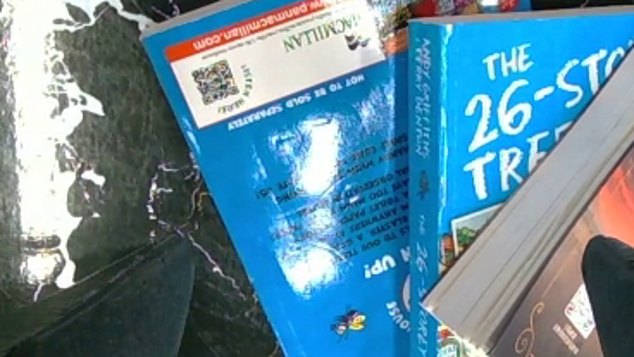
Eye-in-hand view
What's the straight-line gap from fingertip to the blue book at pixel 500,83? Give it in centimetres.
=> approx 8.9 centimetres
